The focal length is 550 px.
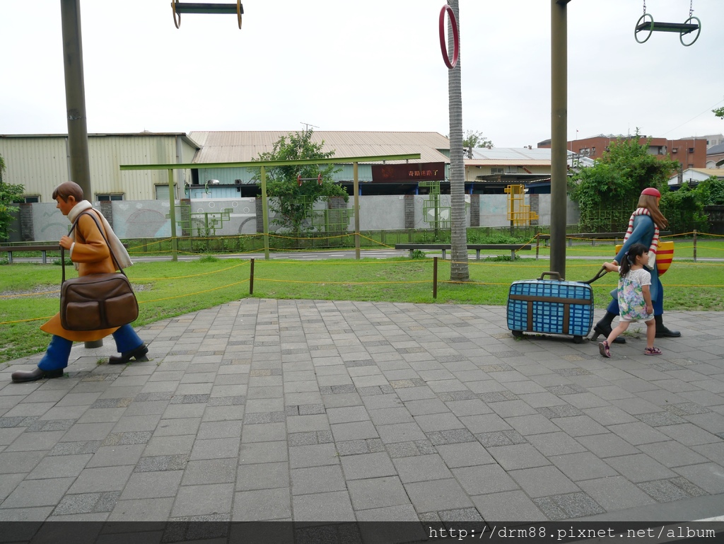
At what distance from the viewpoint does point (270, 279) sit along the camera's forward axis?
12.1 m

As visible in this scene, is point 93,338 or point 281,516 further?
point 93,338

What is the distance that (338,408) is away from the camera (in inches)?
181

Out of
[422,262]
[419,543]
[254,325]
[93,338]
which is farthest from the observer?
[422,262]

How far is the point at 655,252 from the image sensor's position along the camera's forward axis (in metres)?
6.55

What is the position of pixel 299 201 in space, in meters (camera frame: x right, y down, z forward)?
(-3.06, -3.43, 26.81)

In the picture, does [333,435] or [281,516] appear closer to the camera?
[281,516]

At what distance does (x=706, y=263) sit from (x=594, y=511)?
51.3ft

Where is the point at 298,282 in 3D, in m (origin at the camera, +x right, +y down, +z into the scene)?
(-1.48, 0.24, 12.64)

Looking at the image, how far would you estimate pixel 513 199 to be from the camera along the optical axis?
30000mm

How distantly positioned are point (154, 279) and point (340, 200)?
1560 centimetres

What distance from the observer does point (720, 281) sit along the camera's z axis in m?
12.0

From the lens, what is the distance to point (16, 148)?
107 ft

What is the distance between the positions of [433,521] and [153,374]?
3.63 metres

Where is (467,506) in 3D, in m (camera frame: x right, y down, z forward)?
(0.59, 1.32, 3.07)

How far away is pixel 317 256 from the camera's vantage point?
71.6 ft

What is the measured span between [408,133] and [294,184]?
2105cm

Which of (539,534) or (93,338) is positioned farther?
(93,338)

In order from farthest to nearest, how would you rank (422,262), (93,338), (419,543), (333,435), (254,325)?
(422,262), (254,325), (93,338), (333,435), (419,543)

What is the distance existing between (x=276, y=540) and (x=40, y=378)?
149 inches

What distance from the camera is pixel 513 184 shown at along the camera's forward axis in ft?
119

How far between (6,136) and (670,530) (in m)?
38.4

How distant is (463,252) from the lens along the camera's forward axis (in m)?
11.6
